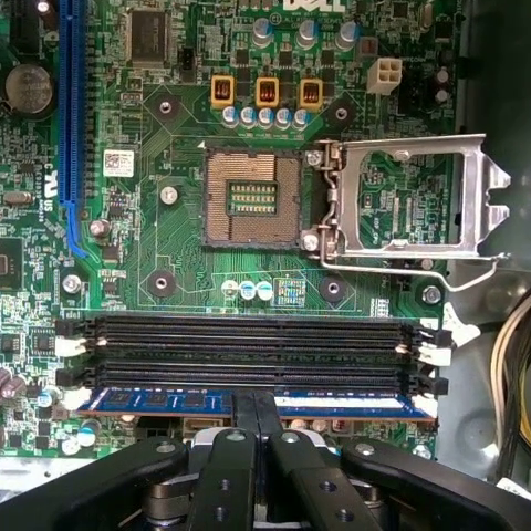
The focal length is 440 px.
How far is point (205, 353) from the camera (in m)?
0.187
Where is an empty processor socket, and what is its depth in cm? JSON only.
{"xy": [249, 200], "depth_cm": 18.7}
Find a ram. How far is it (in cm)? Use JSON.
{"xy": [155, 399], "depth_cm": 17.6}
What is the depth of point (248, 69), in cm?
18.4
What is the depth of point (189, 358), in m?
0.188
